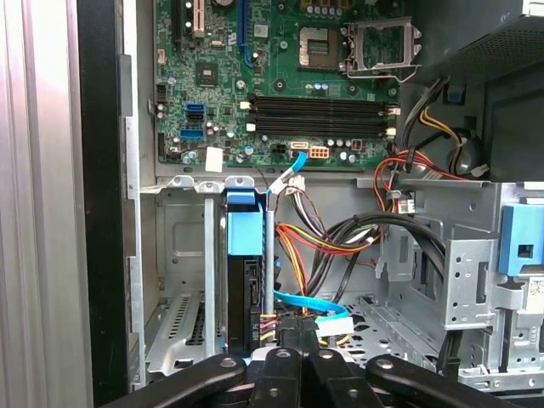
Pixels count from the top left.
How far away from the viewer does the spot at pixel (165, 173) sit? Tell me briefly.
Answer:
About 34.0 cm from the camera.
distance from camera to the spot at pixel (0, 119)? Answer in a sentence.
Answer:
I'd estimate 32.4 cm.
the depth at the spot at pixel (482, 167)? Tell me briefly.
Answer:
Estimated at 36.7 cm.
